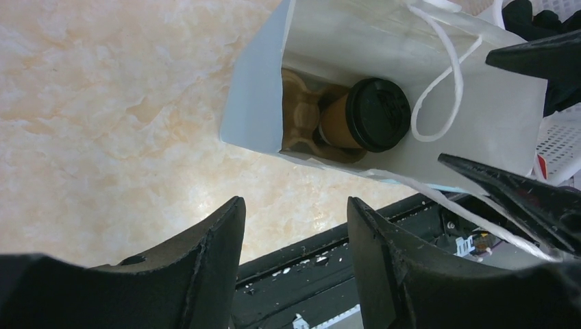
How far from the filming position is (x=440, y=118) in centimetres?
31.7

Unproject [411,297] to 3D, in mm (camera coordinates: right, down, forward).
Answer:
(26, 30, 66)

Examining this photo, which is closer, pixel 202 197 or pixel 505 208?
pixel 505 208

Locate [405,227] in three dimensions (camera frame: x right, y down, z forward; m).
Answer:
(0.199, 0.113, 0.535)

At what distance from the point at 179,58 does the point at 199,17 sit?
6.1 centimetres

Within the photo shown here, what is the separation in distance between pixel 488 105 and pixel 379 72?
12.1 centimetres

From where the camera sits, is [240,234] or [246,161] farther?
[246,161]

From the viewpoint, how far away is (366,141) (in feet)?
1.144

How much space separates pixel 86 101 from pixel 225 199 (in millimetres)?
206

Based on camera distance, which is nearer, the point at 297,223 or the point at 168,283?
the point at 168,283

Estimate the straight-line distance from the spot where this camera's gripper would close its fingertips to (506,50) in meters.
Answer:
0.149

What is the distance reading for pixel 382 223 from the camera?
10.5 cm

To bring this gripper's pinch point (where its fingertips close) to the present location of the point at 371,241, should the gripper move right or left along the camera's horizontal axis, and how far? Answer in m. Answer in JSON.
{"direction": "right", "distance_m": 0.026}

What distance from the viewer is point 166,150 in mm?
385

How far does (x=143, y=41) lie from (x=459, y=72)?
0.353 meters

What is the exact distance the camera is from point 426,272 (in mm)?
59

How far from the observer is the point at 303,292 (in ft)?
1.554

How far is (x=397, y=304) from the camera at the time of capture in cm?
7.5

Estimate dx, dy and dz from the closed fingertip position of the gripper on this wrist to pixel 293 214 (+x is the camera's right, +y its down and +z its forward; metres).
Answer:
(-0.003, 0.058, 0.310)

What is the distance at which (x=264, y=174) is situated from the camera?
435mm

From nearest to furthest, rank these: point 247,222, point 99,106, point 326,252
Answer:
point 99,106 → point 247,222 → point 326,252

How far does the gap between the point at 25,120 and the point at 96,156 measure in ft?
0.255

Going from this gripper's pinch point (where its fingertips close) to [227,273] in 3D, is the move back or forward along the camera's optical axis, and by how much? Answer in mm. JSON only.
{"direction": "back", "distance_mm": 41}

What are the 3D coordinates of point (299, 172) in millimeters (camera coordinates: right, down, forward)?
(7, 12, 455)

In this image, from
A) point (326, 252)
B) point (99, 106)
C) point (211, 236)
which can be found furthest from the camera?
point (326, 252)

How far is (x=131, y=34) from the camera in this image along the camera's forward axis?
1.174 ft

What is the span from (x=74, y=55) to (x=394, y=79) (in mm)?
375
